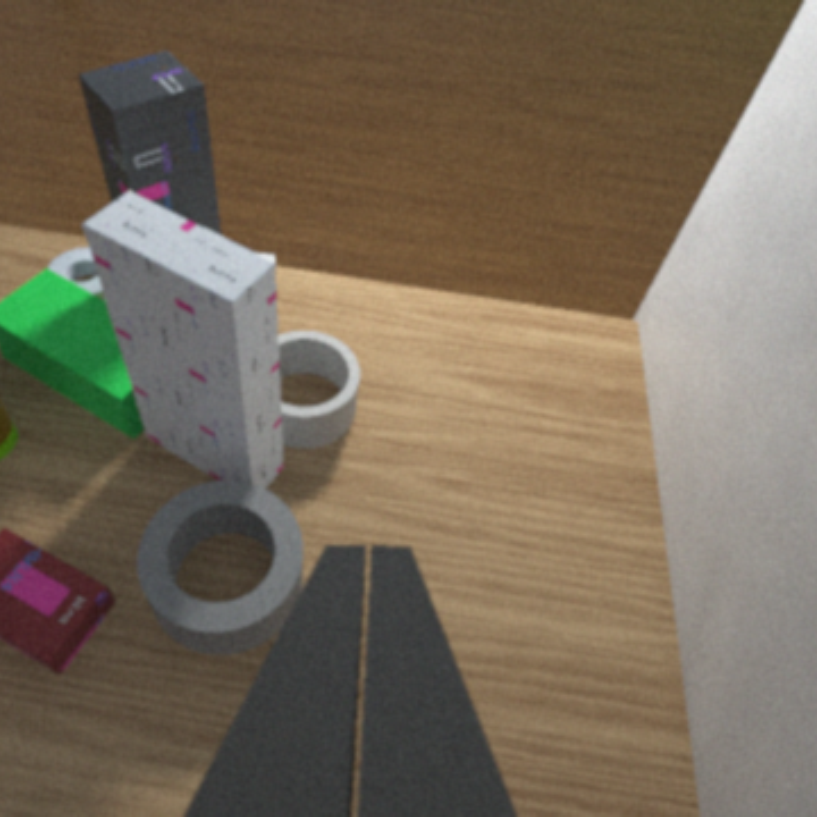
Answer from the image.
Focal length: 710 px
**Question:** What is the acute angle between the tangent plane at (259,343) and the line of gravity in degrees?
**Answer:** ~0°

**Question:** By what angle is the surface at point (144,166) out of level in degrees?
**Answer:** ~90°

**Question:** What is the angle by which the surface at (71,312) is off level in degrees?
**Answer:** ~0°

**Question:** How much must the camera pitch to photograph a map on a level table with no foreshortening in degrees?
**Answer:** ~37°

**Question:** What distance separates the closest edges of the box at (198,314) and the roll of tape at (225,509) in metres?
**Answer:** ~0.010 meters

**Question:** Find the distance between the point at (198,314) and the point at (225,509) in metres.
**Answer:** ~0.169 meters

